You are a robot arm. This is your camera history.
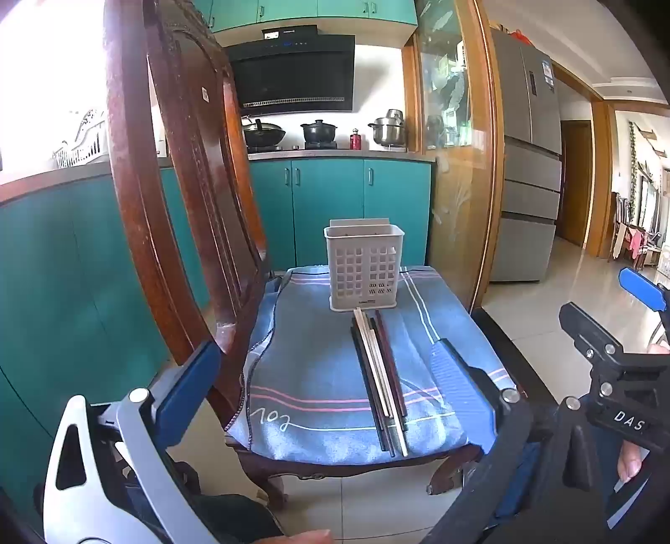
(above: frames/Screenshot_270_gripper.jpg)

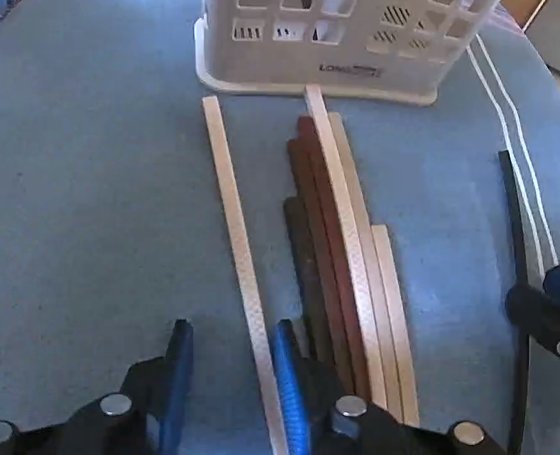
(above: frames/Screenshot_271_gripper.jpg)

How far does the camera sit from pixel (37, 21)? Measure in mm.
151

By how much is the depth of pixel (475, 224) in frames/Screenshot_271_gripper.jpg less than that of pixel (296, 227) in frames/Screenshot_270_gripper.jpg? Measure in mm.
1364

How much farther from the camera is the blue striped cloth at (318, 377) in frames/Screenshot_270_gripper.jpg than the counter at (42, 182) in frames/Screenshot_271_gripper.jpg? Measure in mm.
208

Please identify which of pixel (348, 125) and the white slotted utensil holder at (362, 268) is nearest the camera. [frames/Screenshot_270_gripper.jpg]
white slotted utensil holder at (362, 268)

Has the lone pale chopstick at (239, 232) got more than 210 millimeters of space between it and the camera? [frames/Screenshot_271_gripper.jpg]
No

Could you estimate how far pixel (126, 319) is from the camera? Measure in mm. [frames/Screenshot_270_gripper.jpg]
636

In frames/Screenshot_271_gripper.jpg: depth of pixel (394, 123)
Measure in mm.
186

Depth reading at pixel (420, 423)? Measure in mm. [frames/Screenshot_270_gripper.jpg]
248

